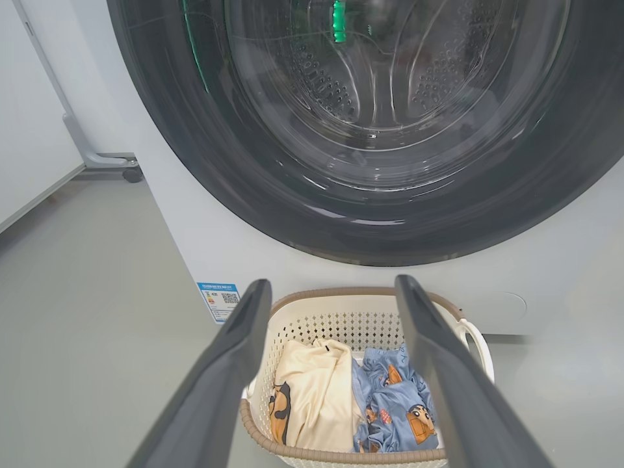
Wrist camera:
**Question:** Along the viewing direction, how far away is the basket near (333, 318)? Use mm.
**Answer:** 501 millimeters

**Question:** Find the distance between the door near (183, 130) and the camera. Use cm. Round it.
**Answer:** 34 centimeters

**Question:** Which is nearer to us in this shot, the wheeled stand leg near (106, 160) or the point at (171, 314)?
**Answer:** The point at (171, 314)

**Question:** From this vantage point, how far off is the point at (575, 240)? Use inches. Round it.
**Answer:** 15 inches

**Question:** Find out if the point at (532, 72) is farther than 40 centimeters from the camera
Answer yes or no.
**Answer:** No

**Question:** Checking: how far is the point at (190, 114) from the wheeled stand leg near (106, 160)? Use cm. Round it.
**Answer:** 98 centimeters

